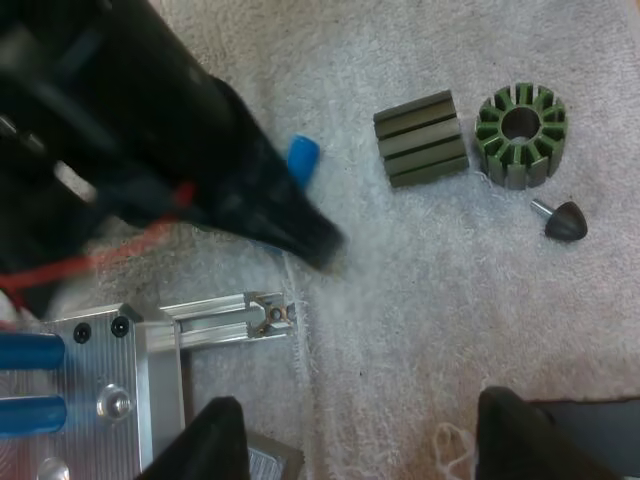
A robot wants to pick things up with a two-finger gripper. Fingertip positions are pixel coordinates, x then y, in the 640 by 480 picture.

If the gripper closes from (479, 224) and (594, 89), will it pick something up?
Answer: Yes

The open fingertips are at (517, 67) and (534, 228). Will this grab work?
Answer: Yes

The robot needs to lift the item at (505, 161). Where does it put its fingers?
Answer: [[520, 76], [521, 219]]

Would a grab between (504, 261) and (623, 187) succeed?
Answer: Yes

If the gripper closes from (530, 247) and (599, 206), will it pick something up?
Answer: Yes

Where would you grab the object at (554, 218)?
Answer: [[518, 269], [613, 184]]

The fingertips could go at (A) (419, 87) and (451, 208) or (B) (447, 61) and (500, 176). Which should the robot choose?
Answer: A

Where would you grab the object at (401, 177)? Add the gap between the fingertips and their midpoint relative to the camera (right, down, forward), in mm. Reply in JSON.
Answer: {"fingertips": [[405, 94], [435, 210]], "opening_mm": 67, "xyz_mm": [46, -52, 321]}

